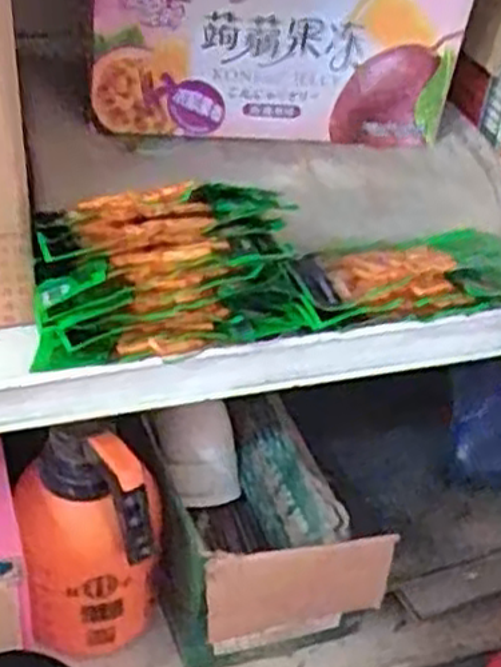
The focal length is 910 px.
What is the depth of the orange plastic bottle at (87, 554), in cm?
77.7
